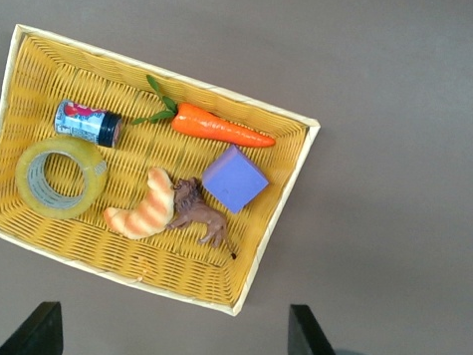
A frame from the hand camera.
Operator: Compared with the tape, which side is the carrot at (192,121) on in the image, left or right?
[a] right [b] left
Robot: a
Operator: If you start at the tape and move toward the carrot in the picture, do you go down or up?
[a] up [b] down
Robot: a
